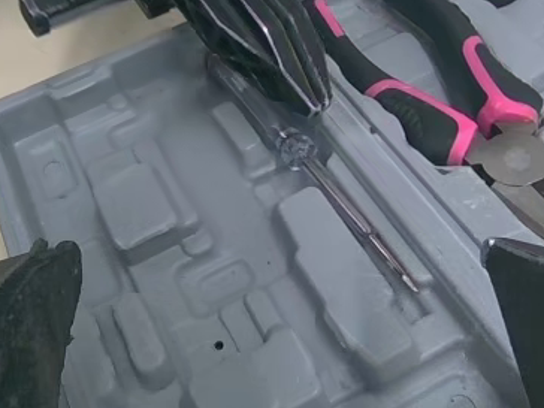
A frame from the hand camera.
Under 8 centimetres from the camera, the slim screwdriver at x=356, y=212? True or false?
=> false
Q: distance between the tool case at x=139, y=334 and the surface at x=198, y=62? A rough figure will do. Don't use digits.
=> twelve centimetres
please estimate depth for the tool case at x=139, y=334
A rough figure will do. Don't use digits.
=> eighteen centimetres
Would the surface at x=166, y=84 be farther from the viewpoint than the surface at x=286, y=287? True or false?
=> true
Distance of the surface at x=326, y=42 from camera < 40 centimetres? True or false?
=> true
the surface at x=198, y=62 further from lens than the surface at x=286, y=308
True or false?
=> true
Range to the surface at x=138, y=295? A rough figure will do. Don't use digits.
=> nineteen centimetres
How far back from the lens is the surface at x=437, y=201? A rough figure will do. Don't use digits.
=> twenty centimetres
